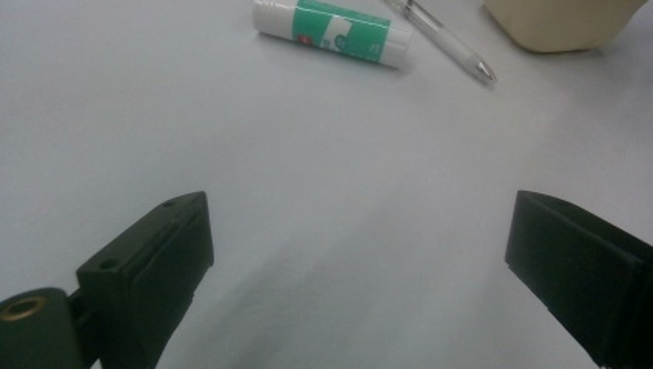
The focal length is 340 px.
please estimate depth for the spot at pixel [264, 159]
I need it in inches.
6.4
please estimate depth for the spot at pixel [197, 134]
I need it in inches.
6.6
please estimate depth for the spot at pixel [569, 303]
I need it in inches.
2.6
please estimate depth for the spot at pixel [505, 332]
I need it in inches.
5.2
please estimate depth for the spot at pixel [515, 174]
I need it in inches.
7.0
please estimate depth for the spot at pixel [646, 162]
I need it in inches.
7.6
